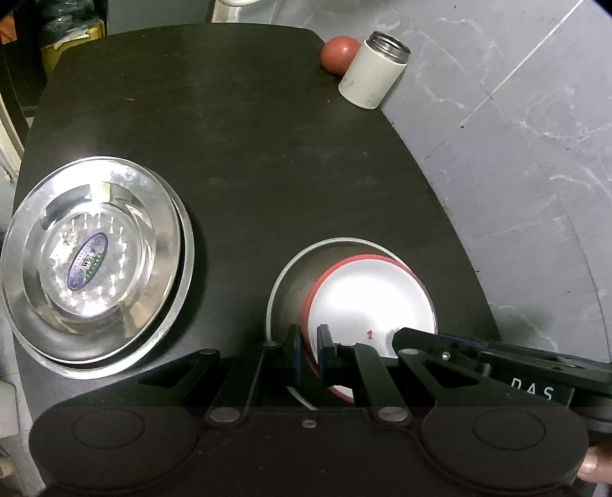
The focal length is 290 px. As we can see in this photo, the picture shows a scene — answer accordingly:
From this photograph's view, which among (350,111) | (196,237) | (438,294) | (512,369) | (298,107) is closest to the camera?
(512,369)

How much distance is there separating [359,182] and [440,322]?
0.560 ft

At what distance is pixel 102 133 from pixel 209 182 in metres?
0.141

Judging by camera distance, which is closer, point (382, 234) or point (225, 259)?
point (225, 259)

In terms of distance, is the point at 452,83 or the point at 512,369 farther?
the point at 452,83

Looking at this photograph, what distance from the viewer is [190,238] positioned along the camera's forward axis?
183 mm

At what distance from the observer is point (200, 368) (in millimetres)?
85

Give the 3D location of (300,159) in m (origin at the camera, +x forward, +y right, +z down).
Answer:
(0.284, -0.011, -0.108)

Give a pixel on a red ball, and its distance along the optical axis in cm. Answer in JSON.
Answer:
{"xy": [339, 54], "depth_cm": 33.5}

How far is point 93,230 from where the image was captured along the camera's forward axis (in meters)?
0.176

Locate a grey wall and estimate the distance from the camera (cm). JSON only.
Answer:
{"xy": [516, 172], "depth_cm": 23.9}

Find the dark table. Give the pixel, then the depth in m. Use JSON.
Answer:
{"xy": [249, 153], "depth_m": 0.265}

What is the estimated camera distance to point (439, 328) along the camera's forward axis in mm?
267

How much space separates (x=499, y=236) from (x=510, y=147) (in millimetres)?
104

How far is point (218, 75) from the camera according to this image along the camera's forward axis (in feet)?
0.974

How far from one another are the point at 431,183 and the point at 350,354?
12.48 inches

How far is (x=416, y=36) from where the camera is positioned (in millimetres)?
276

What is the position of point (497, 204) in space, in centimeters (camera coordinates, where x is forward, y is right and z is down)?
(27.2, 21.3, -6.7)

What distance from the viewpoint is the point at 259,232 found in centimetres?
23.8

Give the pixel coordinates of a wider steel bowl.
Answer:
(279, 279)

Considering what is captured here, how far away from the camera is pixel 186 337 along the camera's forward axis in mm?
188
